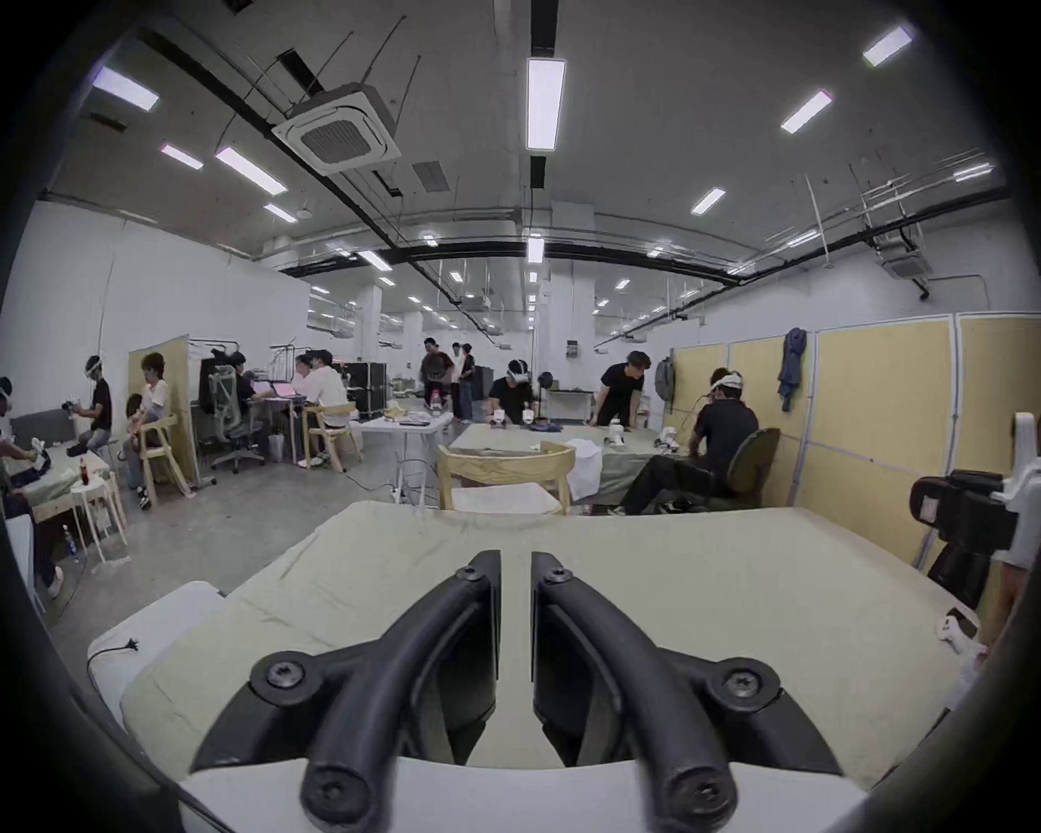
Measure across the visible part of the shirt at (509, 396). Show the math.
True size ~ 43.9 cm
Endpoints: (491, 387), (528, 406)
Size in the image = sqrt((528 - 491)**2 + (406 - 387)**2) = 42 px
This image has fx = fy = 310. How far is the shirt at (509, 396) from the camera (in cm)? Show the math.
Depth = focal length * true size / size in the image = 310 * 43.9 / 42 = 324.0 cm
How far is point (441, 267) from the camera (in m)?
7.673
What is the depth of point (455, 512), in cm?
107.4
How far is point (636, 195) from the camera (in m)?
5.427
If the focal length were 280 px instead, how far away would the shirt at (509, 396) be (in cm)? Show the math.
Depth = focal length * true size / size in the image = 280 * 43.9 / 42 = 292.7 cm
